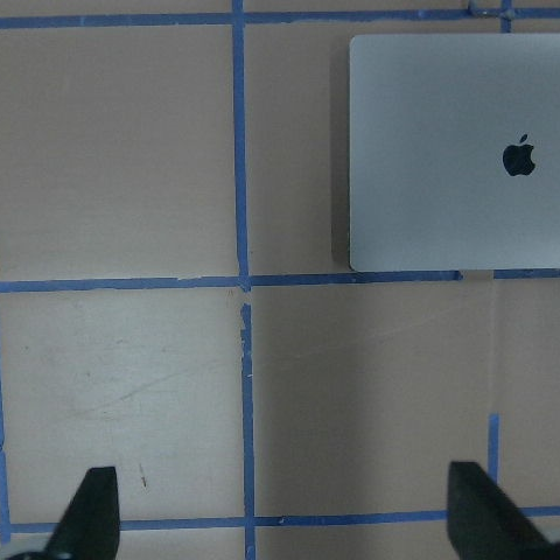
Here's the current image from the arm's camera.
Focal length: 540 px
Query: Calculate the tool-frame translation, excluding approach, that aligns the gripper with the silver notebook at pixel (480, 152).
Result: Right by 209 millimetres / up by 140 millimetres.
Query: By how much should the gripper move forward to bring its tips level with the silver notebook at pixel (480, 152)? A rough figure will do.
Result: ~348 millimetres.
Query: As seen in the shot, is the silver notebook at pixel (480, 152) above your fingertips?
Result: Yes.
